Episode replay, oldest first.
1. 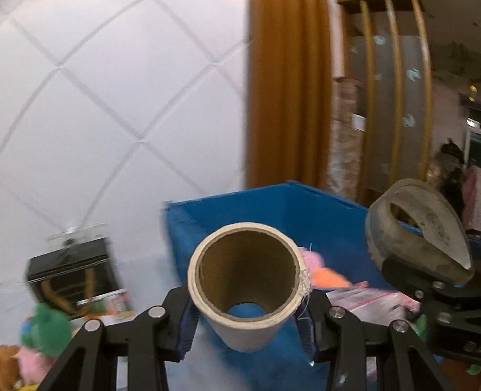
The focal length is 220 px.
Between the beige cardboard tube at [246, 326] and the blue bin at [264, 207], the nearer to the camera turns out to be the beige cardboard tube.
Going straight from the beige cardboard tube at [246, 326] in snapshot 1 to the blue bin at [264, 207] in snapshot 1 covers 23.5 in.
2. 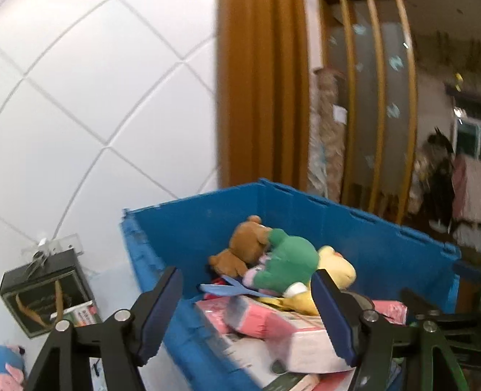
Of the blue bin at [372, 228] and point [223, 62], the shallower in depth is the blue bin at [372, 228].
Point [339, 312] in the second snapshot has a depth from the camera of 2.9 in.
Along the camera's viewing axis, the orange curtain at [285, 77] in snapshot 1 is 32.2 in out.
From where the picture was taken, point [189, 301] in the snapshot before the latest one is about 3.6 in away.
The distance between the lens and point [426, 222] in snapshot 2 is 96.9 in.
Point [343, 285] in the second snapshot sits 14.2 in from the camera.
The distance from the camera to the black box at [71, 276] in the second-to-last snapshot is 16.8 in.
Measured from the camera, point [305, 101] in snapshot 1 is 35.9 in away.
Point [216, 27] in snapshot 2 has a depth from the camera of 29.7 in.
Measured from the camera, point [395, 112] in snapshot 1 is 43.4 in away.
